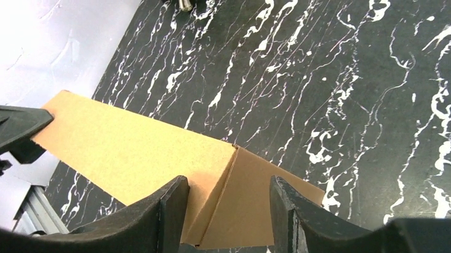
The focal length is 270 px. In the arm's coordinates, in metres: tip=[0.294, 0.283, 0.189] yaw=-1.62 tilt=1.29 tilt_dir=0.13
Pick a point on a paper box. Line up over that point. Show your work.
Paper box: pixel (124, 148)
Where the gripper would land: (227, 181)
Offset right in the picture ≈ -0.084 m
Offset up in the picture ≈ 0.034 m
Picture right, in the arm's axes = (cos(yaw), sin(yaw)) = (cos(-1.62), sin(-1.62)) = (-0.049, -0.999)
Picture up, in the arm's axes = (-sin(yaw), cos(yaw)) = (0.999, -0.049)
Move = offset right × picture right + offset up × picture up = -0.084 × (-0.049, -0.999) + 0.034 × (0.999, -0.049) = (0.038, 0.082) m
Goal = tip + move = (0.294, 0.283) + (0.038, 0.082) = (0.332, 0.365) m
Distance to move = √(0.038² + 0.082²) = 0.090 m
Lined up before moving (within 0.02 m)? 0.090 ≥ 0.02, so no
